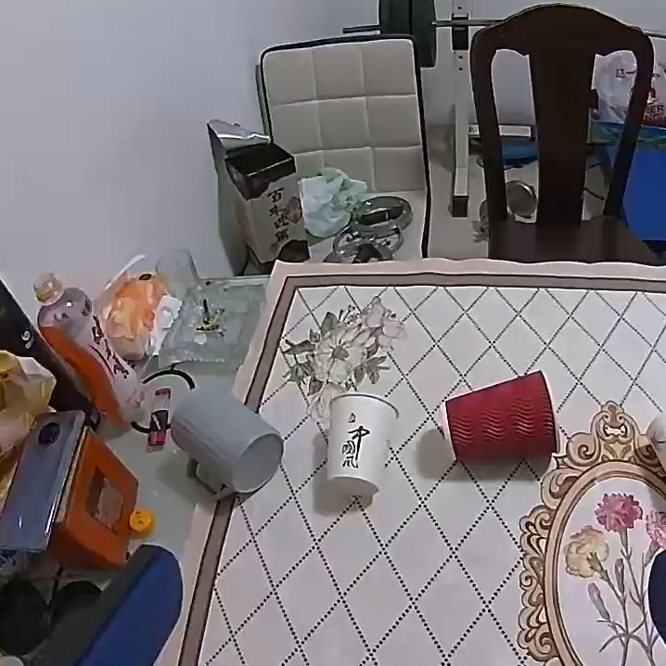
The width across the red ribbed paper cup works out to 10.2 centimetres.
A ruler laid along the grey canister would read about 12.8 centimetres.
